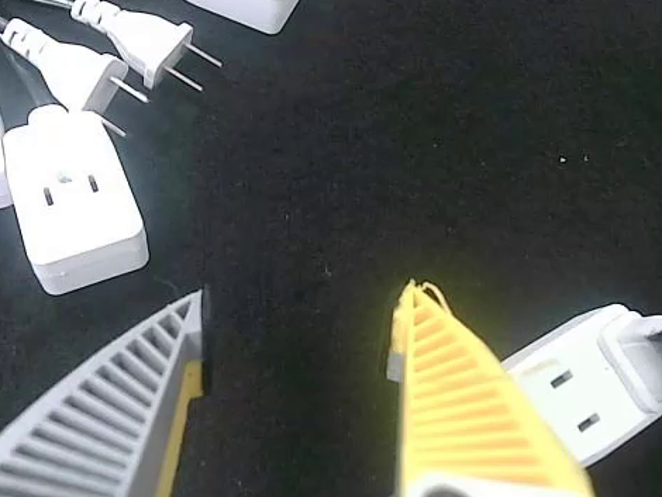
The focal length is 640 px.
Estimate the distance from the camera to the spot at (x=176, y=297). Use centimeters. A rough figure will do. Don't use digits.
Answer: Eighteen centimetres.
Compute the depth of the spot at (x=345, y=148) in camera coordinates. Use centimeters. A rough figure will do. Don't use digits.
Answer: Twenty-one centimetres.
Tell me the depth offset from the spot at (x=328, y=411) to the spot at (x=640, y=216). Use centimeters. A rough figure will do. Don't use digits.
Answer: Five centimetres.
